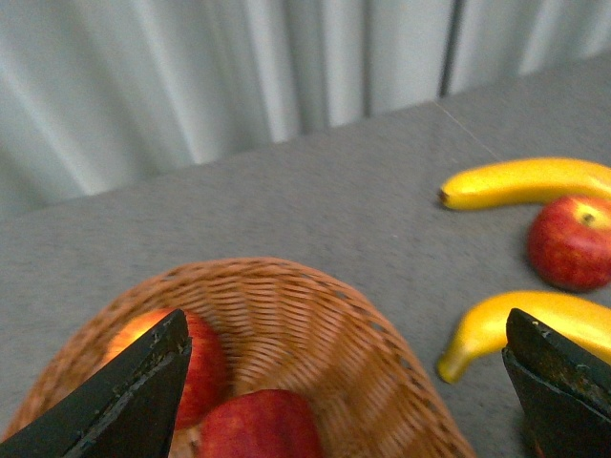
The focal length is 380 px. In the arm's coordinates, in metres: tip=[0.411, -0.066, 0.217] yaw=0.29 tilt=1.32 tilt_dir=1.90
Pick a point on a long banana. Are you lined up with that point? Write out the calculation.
Long banana: pixel (536, 180)
Spot straight below the gripper: below the picture
Offset right in the picture: about 0.186 m
Offset up in the picture: about 0.226 m
Picture right, in the arm's axes = (cos(yaw), sin(yaw)) = (cos(0.29), sin(0.29)) = (0.958, 0.286)
Picture up, in the arm's axes = (-sin(yaw), cos(yaw)) = (-0.286, 0.958)
Move = offset right * picture right + offset up * picture up = 0.186 * (0.958, 0.286) + 0.226 * (-0.286, 0.958) = (0.114, 0.270) m
New position = tip + move = (0.411, -0.066) + (0.114, 0.270) = (0.525, 0.204) m
Distance to move = sqrt(0.114^2 + 0.270^2) = 0.293 m
Lined up (within 0.02 m)? 0.293 >= 0.02, so no
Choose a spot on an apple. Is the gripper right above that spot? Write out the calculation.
Apple: pixel (569, 233)
Spot straight below the gripper: below the picture
Offset right in the picture: about 0.167 m
Offset up in the picture: about 0.137 m
Picture right, in the arm's axes = (cos(yaw), sin(yaw)) = (cos(0.29), sin(0.29)) = (0.958, 0.286)
Picture up, in the arm's axes = (-sin(yaw), cos(yaw)) = (-0.286, 0.958)
Move = offset right * picture right + offset up * picture up = 0.167 * (0.958, 0.286) + 0.137 * (-0.286, 0.958) = (0.121, 0.179) m
New position = tip + move = (0.411, -0.066) + (0.121, 0.179) = (0.532, 0.113) m
Distance to move = sqrt(0.121^2 + 0.179^2) = 0.216 m
Lined up (within 0.02 m)? 0.216 >= 0.02, so no
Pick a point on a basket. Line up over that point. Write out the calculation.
Basket: pixel (298, 331)
Spot straight below the gripper: below the picture
Offset right in the picture: about -0.033 m
Offset up in the picture: about 0.088 m
Picture right, in the arm's axes = (cos(yaw), sin(yaw)) = (cos(0.29), sin(0.29)) = (0.958, 0.286)
Picture up, in the arm's axes = (-sin(yaw), cos(yaw)) = (-0.286, 0.958)
Move = offset right * picture right + offset up * picture up = -0.033 * (0.958, 0.286) + 0.088 * (-0.286, 0.958) = (-0.057, 0.075) m
New position = tip + move = (0.411, -0.066) + (-0.057, 0.075) = (0.354, 0.009) m
Distance to move = sqrt((-0.057)^2 + 0.075^2) = 0.094 m
Lined up already (within 0.02 m)? 0.094 >= 0.02, so no
